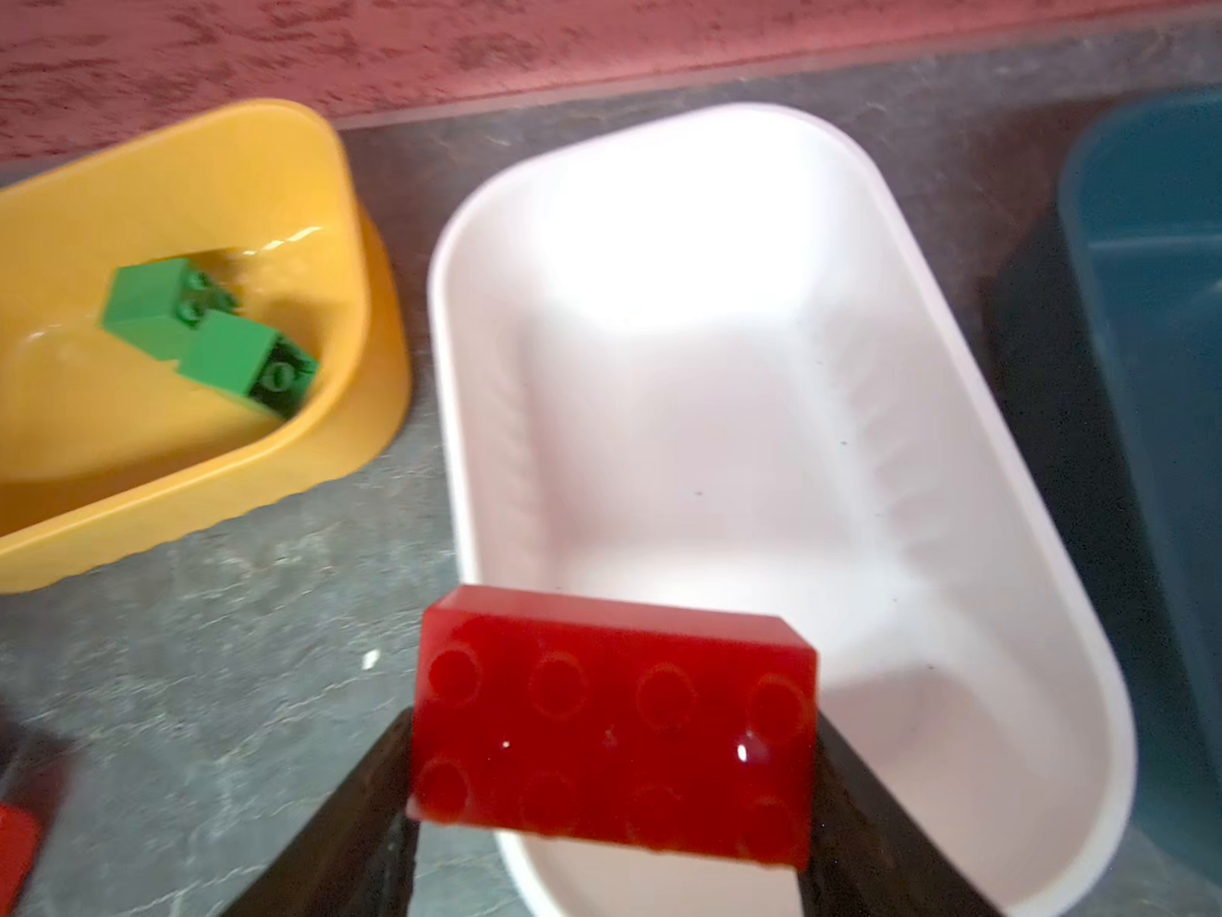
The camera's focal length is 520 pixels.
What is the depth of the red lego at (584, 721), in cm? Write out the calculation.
Actual size ~ 6.0 cm
Edge pixels: (415, 704), (814, 745)
Size in pixels = sqrt((814 - 415)**2 + (745 - 704)**2) = 401 px
Distance from the camera = focal length * actual size / size in pixels = 520 * 6.0 / 401 = 7.8 cm
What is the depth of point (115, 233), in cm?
25.5
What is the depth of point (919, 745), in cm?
17.7
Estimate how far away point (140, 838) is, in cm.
20.7
